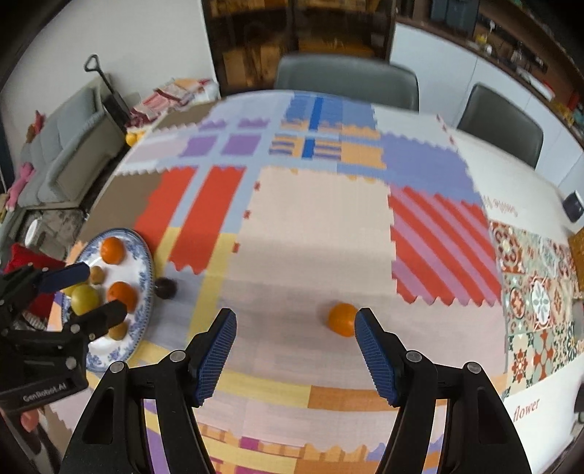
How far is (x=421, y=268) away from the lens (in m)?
0.245

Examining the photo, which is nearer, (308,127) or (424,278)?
(424,278)

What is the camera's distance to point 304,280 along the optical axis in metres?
0.243

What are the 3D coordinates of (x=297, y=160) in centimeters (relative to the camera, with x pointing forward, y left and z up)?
(32.9, -0.3, 14.0)

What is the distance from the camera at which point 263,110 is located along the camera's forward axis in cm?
41.5

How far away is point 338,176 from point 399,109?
1.096 ft

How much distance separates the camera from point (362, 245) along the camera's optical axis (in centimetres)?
26.0

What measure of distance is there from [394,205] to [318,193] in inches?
4.22

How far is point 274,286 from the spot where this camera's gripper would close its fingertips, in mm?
114

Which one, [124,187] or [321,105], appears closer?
[124,187]

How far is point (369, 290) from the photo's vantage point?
23.5 centimetres

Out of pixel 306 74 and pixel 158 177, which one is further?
pixel 306 74

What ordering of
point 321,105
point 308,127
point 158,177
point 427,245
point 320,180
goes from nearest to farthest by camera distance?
point 427,245 < point 320,180 < point 158,177 < point 308,127 < point 321,105

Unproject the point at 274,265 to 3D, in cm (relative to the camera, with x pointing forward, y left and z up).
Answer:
(25.1, 2.4, -1.6)

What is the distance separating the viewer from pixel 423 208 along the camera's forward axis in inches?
11.24

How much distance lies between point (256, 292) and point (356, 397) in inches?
6.06

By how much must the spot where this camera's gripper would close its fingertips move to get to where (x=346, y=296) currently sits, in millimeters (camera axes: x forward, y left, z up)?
(104, -53, -12)

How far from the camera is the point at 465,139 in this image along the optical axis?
0.385m

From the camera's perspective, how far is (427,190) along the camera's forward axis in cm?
30.2

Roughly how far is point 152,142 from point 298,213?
1.316 feet

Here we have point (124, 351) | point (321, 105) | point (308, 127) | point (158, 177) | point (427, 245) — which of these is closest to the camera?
point (124, 351)

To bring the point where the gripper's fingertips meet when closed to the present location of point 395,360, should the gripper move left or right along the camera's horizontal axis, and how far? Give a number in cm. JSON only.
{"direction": "right", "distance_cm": 3.7}

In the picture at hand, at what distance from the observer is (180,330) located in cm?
21.8

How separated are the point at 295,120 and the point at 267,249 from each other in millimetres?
285

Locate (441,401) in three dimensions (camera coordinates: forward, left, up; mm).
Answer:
(171, -164, -169)

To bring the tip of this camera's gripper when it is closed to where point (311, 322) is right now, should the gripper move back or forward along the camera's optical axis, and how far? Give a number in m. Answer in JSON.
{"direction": "forward", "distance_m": 0.093}

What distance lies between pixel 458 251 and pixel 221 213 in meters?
0.330
